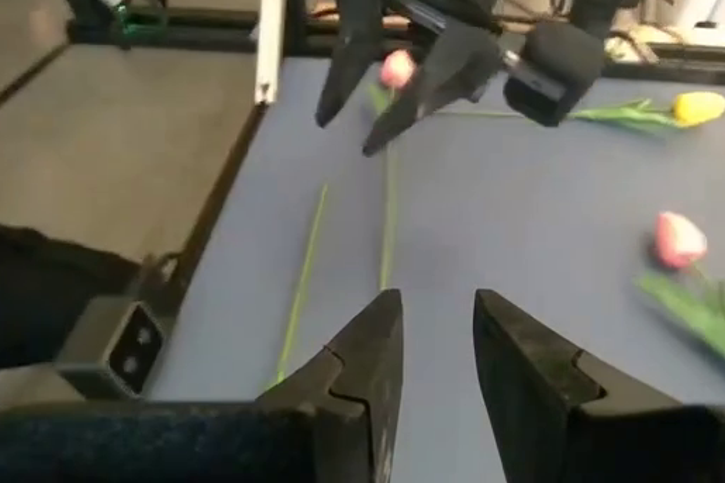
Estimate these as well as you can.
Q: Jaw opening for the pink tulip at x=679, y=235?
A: 0.04 metres
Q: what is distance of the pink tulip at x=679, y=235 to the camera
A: 0.34 metres
